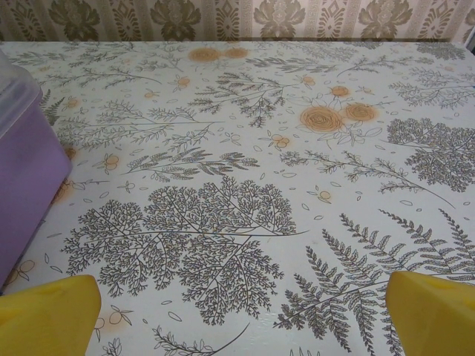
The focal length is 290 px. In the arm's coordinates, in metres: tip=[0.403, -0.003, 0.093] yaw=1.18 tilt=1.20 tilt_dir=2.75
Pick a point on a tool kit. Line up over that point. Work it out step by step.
Tool kit: pixel (22, 170)
Going straight down, the gripper lands at: (244, 349)
Error right in the picture ≈ -0.134 m
Error up in the picture ≈ 0.090 m
Picture right, in the arm's axes = (cos(yaw), sin(yaw)) = (cos(1.18), sin(1.18)) = (0.381, 0.925)
Picture up, in the arm's axes = (-sin(yaw), cos(yaw)) = (-0.925, 0.381)
Move = error right · picture right + error up · picture up = -0.134 · (0.381, 0.925) + 0.090 · (-0.925, 0.381) = (-0.134, -0.090) m
Target = tip + move = (0.403, -0.003) + (-0.134, -0.090) = (0.269, -0.093) m
Distance to move = √((-0.134)² + (-0.090)²) = 0.161 m
Lined up to begin with (within 0.02 m)? 0.161 ≥ 0.02, so no
